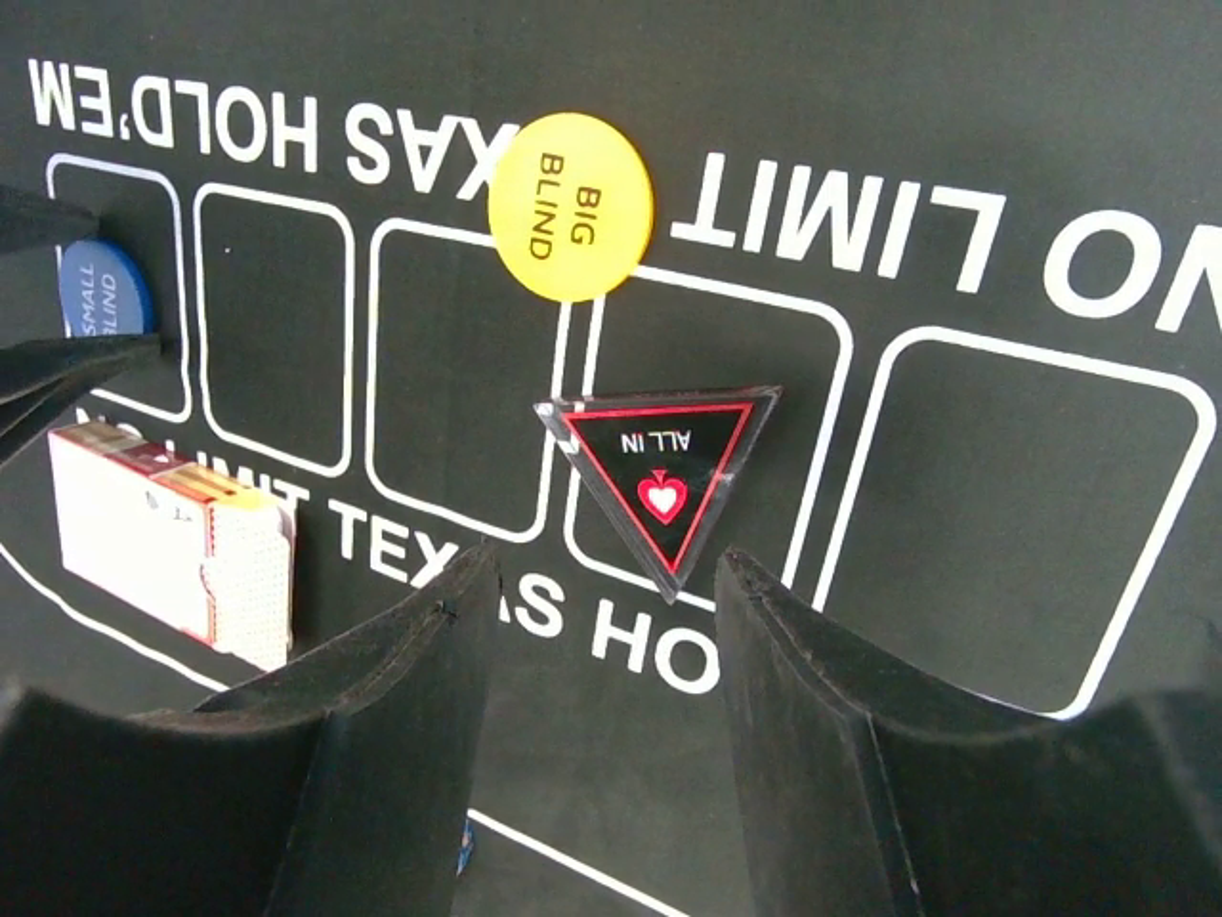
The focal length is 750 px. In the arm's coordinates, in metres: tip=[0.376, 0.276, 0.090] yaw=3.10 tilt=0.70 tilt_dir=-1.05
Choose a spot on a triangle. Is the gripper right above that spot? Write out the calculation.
Triangle: pixel (659, 469)
Where the gripper would land: (704, 477)
Gap right in the picture: about -0.012 m
Gap up in the picture: about 0.001 m
Picture right, in the arm's axes = (cos(yaw), sin(yaw)) = (cos(3.10), sin(3.10)) = (-0.999, 0.042)
Picture up, in the arm's axes = (-sin(yaw), cos(yaw)) = (-0.042, -0.999)
Move = gap right * picture right + gap up * picture up = -0.012 * (-0.999, 0.042) + 0.001 * (-0.042, -0.999) = (0.012, -0.002) m
Goal = tip + move = (0.376, 0.276) + (0.012, -0.002) = (0.388, 0.274) m
Length of the move = sqrt(0.012^2 + (-0.002)^2) = 0.012 m
Lined up (within 0.02 m)? 0.012 < 0.02, so yes
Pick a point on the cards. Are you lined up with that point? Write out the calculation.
Cards: pixel (174, 537)
Where the gripper would land: (704, 477)
Gap right in the picture: about -0.204 m
Gap up in the picture: about -0.047 m
Picture right, in the arm's axes = (cos(yaw), sin(yaw)) = (cos(3.10), sin(3.10)) = (-0.999, 0.042)
Picture up, in the arm's axes = (-sin(yaw), cos(yaw)) = (-0.042, -0.999)
Move = gap right * picture right + gap up * picture up = -0.204 * (-0.999, 0.042) + (-0.047) * (-0.042, -0.999) = (0.206, 0.038) m
Goal = tip + move = (0.376, 0.276) + (0.206, 0.038) = (0.582, 0.314) m
Length of the move = sqrt(0.206^2 + 0.038^2) = 0.209 m
Lined up (within 0.02 m)? 0.209 >= 0.02, so no
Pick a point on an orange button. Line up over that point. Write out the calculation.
Orange button: pixel (569, 209)
Where the gripper would land: (704, 477)
Gap right in the picture: about -0.040 m
Gap up in the picture: about 0.070 m
Picture right, in the arm's axes = (cos(yaw), sin(yaw)) = (cos(3.10), sin(3.10)) = (-0.999, 0.042)
Picture up, in the arm's axes = (-sin(yaw), cos(yaw)) = (-0.042, -0.999)
Move = gap right * picture right + gap up * picture up = -0.040 * (-0.999, 0.042) + 0.070 * (-0.042, -0.999) = (0.037, -0.072) m
Goal = tip + move = (0.376, 0.276) + (0.037, -0.072) = (0.413, 0.204) m
Length of the move = sqrt(0.037^2 + (-0.072)^2) = 0.081 m
Lined up before the move (within 0.02 m)? 0.081 >= 0.02, so no
